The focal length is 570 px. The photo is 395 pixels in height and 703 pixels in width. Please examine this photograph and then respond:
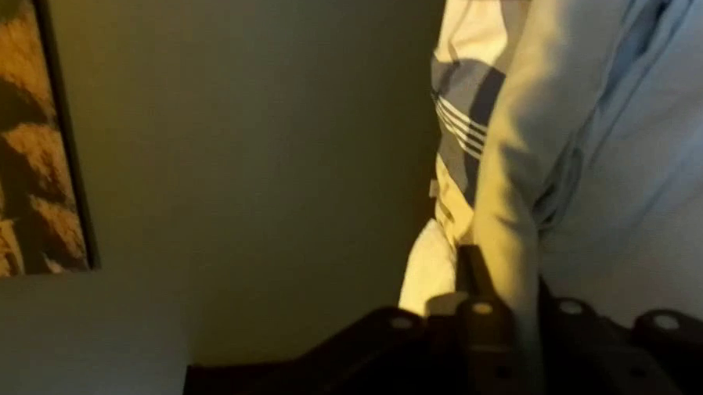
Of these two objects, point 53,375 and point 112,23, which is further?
point 53,375

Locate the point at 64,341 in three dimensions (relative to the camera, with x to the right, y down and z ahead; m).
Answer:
(-1.059, 0.536, 2.172)

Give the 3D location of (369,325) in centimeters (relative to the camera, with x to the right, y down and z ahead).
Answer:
(0.4, 2.7, 11.8)

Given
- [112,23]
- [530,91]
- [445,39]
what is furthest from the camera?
[112,23]

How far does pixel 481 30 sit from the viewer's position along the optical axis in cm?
61.5

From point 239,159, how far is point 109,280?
0.661m

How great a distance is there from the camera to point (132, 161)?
191.0 centimetres

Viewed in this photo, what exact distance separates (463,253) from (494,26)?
491 mm

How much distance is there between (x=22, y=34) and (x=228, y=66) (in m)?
0.575

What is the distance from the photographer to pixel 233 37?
5.869 feet

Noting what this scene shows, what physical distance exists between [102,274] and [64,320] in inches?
9.76

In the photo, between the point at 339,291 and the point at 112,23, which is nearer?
the point at 112,23

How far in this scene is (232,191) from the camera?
6.483 feet

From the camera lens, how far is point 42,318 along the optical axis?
6.973 feet

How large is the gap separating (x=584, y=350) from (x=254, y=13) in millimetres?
1794

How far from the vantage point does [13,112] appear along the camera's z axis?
181.0 centimetres

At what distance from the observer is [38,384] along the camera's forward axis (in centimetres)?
224.4

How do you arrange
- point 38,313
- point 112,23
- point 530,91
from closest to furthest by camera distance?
1. point 530,91
2. point 112,23
3. point 38,313

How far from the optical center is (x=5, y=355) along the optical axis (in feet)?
7.144

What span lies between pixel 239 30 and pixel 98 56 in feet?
1.393

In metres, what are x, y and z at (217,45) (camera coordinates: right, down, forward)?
(-0.405, -0.460, 1.796)

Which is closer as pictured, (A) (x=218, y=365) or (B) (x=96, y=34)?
(B) (x=96, y=34)

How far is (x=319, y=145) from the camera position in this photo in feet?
6.350
